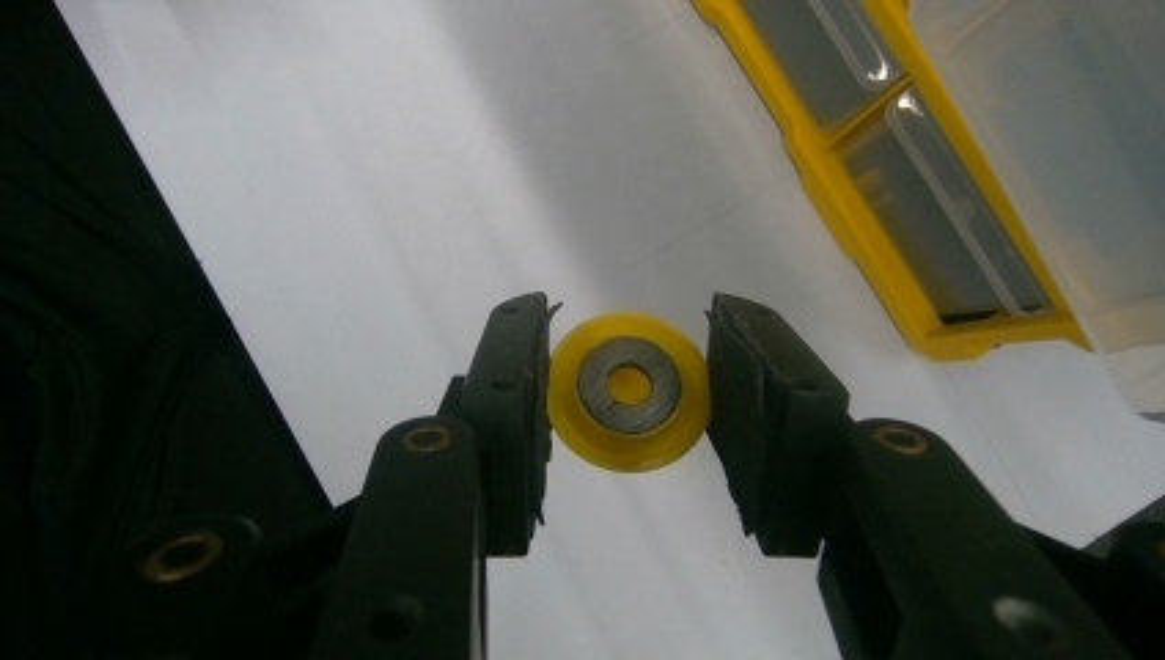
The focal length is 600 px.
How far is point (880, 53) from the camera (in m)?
0.258
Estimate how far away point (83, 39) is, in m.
0.342
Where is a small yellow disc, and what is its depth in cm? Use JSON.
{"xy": [627, 364], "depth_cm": 8.8}
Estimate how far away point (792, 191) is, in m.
0.362
